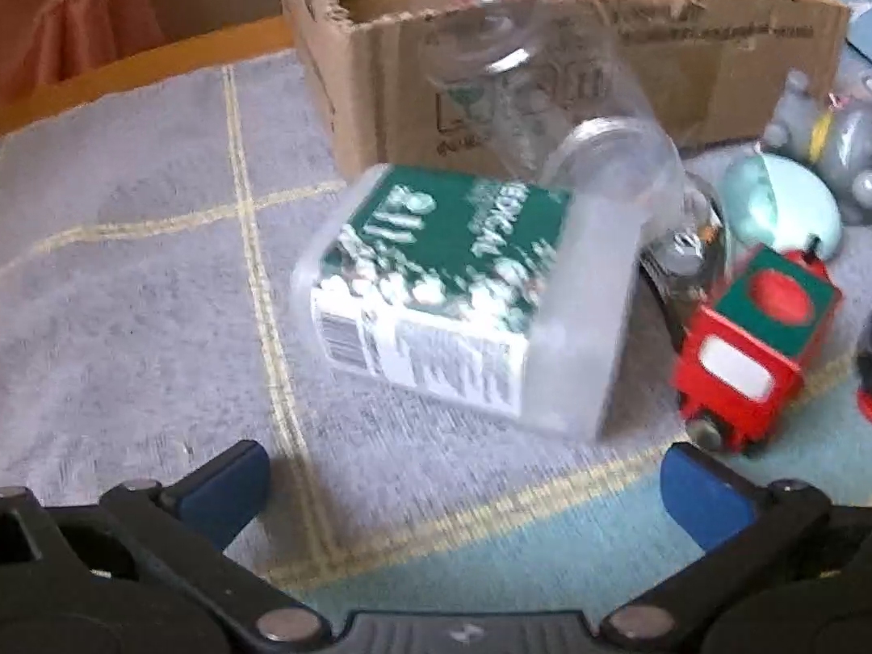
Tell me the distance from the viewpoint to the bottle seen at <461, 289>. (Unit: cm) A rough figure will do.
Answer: 14 centimetres.
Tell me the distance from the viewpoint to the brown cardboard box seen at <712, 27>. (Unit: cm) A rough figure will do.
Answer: 21 centimetres.
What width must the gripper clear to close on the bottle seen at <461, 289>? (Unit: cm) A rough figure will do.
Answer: 8 centimetres.
